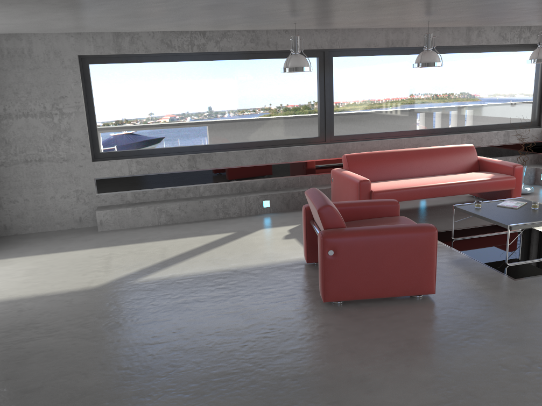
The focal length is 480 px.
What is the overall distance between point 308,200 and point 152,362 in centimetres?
215

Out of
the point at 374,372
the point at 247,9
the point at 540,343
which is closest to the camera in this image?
the point at 374,372

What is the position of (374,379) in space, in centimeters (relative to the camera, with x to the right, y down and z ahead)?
(68, 117, 315)

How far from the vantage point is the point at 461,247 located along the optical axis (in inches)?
219

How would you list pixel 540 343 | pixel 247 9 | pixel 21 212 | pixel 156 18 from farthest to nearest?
1. pixel 21 212
2. pixel 156 18
3. pixel 247 9
4. pixel 540 343

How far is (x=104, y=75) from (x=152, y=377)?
4.96 m

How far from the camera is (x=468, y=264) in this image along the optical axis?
5020 millimetres

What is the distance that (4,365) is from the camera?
3.52 metres

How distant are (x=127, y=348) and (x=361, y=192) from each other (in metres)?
3.75

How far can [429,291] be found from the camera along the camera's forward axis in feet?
14.0

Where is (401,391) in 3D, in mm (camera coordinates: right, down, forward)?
(824, 1192, 3018)

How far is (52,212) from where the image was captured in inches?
274

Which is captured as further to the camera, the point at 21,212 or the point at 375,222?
the point at 21,212

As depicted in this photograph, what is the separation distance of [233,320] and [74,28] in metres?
3.72

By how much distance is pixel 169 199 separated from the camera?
7.36 m

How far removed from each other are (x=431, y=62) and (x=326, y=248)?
3.33 metres

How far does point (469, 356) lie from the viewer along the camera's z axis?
3357 mm

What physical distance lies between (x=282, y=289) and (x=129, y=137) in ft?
12.6

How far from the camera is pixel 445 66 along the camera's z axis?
8.19 meters

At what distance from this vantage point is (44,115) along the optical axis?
6667 millimetres

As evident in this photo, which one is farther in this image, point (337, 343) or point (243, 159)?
point (243, 159)

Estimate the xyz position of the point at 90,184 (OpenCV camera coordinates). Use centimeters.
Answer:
(-265, -28, 702)

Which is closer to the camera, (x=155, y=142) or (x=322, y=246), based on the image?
(x=322, y=246)
